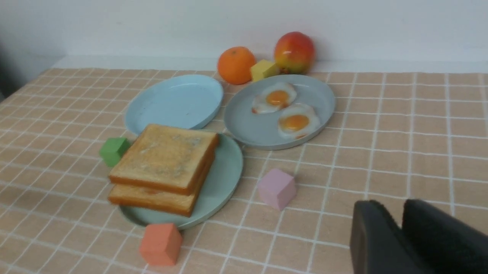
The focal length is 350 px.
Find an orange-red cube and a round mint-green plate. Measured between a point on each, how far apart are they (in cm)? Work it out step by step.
Orange-red cube: at (160, 246), depth ≈ 40.3 cm
Round mint-green plate: at (226, 169), depth ≈ 51.5 cm
Offset in the image plane ≈ 10.6 cm
Depth offset = 51.5 - 40.3 = 11.2 cm
Straight-line distance = sqrt(offset in the image plane^2 + depth offset^2) = sqrt(10.6^2 + 11.2^2) = 15.4 cm
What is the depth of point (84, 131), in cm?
67.2
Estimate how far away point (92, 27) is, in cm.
84.1
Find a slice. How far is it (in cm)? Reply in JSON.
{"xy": [160, 164], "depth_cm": 47.5}
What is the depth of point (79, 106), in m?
0.745
